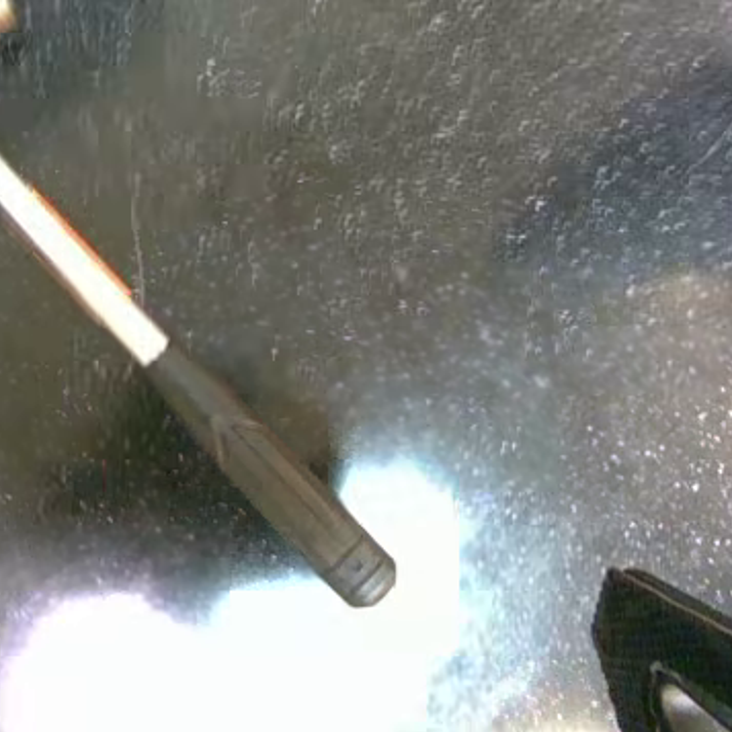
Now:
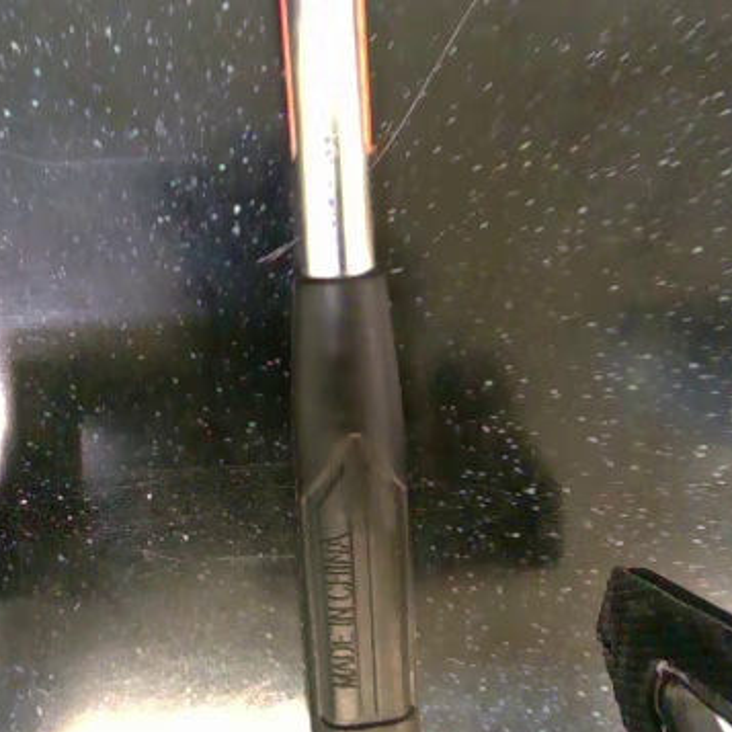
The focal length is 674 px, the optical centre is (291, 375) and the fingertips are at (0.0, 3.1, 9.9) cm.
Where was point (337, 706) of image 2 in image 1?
[321, 555]
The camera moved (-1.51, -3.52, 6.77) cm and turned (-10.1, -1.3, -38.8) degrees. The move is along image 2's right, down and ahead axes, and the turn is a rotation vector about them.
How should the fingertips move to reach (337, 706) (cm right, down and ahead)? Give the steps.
Same point in image 1: (321, 555)
Lens distortion: small
With the camera's turn undone = (321, 555) rotated by (10.1, 1.3, 38.8) degrees = (256, 425)
Shift in y = 425 − 706 = -281 px
Pixels from centre = 425 − 375 = 50 px
Depth = (focal length × move down − pixels from centre × move ahead) / shift = (674 × (-3.52) − 50 × 6.77) / (-281) = (-2372.48 − 338.5) / (-281) = -2710.98 / (-281) = 9.6 cm
Right of the camera = (x − centre x) × depth / focal length = (337 − 291) × 9.6 / 674 = 0.7 cm
Down from the camera = (y − centre y) × depth / focal length = (706 − 375) × 9.6 / 674 = 4.7 cm
From the fingertips = (right, down, depth) − fingertips = (0.7, 4.7, 9.6) − (0.0, 3.1, 9.9) = (0.7, 1.6, -0.3) cm
Between the fingers? maybe
